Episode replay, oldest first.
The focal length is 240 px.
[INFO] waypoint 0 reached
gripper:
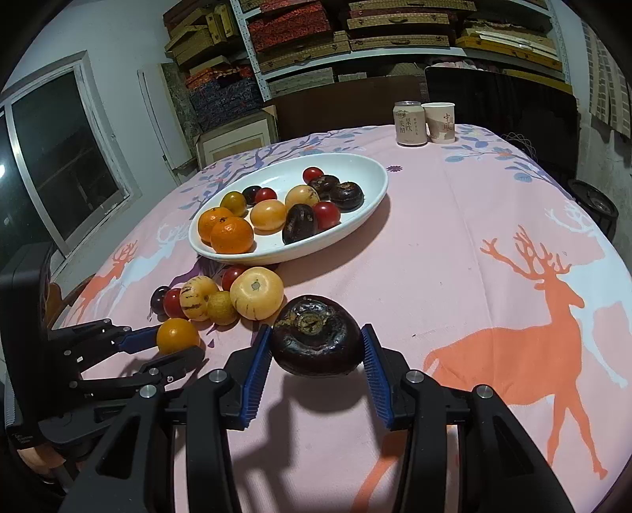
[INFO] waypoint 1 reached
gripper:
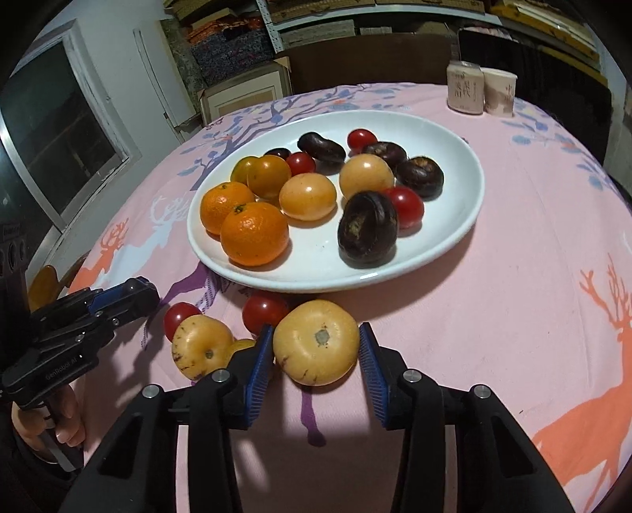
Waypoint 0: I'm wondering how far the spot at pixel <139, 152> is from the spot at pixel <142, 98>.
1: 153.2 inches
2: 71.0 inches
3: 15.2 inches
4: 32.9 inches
3: 15.2 inches

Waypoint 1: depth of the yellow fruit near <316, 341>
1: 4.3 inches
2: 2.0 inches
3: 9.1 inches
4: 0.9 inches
1: 4.3 inches

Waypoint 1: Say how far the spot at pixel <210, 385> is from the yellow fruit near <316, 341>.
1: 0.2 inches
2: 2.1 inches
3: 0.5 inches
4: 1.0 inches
2: 2.1 inches

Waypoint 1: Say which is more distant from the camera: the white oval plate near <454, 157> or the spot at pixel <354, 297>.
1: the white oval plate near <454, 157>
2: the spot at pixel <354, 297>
1: the white oval plate near <454, 157>

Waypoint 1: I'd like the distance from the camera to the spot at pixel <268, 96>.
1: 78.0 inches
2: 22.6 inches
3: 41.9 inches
3: 41.9 inches

